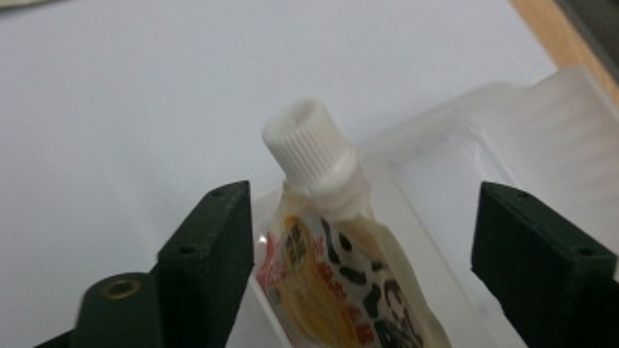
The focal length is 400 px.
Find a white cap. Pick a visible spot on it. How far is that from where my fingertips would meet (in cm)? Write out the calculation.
Where the fingertips would meet: at (360, 206), depth ≈ 11.2 cm
White cap: at (314, 153), depth ≈ 9.2 cm
Forward = object depth − fingertip depth = 9.2 − 11.2 = -2.0 cm
Right of the fingertips ≈ -1.2 cm
Down from the fingertips ≈ -1.3 cm
Straight-line distance = √(forward² + right² + down²) = √((-2.0)² + (-1.2)² + (-1.3)²) = 2.7 cm
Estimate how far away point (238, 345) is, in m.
0.223
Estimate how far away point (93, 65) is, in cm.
25.1
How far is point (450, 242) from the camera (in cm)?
28.4
